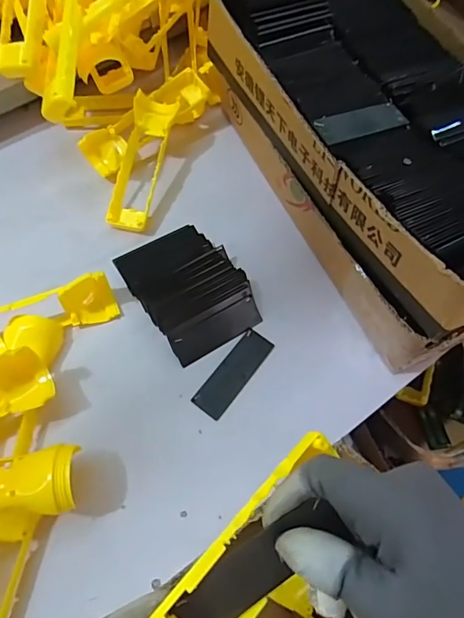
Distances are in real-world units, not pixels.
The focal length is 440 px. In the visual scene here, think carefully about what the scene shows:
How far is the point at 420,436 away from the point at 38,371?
488 millimetres

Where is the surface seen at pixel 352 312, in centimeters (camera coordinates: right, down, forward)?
(12.2, 0.4, 45.1)

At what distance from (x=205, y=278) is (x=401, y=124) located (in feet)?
0.754

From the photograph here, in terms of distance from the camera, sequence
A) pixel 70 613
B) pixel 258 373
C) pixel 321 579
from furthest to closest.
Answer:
pixel 258 373 → pixel 70 613 → pixel 321 579

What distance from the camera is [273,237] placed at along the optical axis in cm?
49.4

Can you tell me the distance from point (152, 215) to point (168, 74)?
0.197m

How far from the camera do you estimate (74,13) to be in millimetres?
426

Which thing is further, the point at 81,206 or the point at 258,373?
the point at 81,206

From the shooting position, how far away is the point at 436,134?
39.9 centimetres

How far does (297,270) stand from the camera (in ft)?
1.567

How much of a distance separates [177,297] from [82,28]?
28.1cm

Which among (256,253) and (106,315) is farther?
(256,253)

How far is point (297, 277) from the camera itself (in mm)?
475

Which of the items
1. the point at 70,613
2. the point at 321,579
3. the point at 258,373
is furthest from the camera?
the point at 258,373

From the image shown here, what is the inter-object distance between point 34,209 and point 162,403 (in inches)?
10.65

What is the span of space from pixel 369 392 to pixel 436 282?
0.458ft

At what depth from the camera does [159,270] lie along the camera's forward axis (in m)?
0.444

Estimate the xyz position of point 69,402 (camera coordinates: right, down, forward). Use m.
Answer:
(-0.146, 0.084, 0.397)

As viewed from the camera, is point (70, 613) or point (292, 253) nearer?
point (70, 613)

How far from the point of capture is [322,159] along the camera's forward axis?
1.221 feet

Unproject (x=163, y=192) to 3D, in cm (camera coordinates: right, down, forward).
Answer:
(-7.8, -13.3, 50.7)

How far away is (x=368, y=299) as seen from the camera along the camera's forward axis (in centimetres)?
39.8

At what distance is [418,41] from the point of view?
46.1 centimetres
